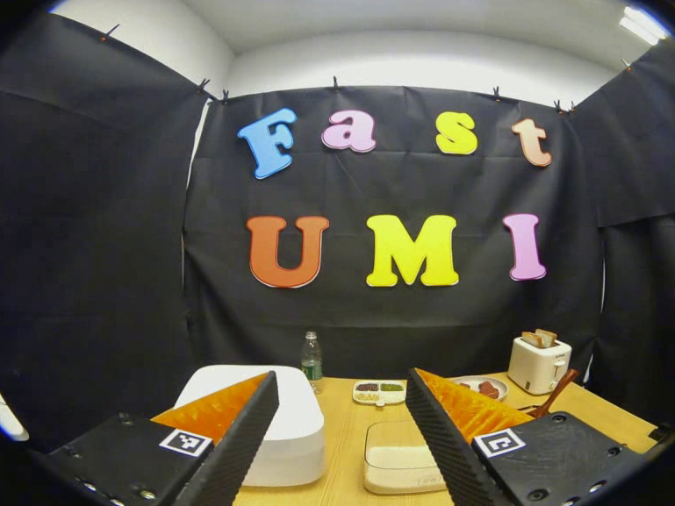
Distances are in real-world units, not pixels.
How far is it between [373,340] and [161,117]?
1.25 meters

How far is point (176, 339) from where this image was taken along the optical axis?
89.3 cm

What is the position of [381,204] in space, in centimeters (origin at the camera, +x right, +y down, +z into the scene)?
(15.6, -19.7, 98.2)

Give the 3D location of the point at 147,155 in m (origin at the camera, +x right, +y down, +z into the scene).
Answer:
(-0.694, -0.397, 0.787)

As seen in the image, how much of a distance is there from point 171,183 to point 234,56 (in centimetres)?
112.7

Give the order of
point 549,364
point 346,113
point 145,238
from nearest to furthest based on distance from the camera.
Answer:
point 549,364 < point 145,238 < point 346,113

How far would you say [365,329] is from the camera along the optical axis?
0.94 m

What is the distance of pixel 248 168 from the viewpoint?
1.04m

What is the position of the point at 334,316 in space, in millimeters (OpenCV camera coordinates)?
(-11, 249, 950)

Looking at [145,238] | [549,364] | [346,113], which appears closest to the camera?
[549,364]

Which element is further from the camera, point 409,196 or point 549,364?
point 409,196

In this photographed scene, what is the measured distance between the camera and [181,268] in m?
0.96

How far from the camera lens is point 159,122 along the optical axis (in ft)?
2.63

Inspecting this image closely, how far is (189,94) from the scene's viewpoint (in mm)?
909

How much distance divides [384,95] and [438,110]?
9.58 inches

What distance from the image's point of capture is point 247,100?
3.527 ft

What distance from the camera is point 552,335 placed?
0.56m

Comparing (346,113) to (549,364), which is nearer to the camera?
(549,364)

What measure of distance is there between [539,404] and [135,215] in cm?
135.0

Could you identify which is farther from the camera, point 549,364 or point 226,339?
point 226,339

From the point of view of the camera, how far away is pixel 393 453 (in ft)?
1.30

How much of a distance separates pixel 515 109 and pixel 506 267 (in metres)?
0.83

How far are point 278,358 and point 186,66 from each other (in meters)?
1.59
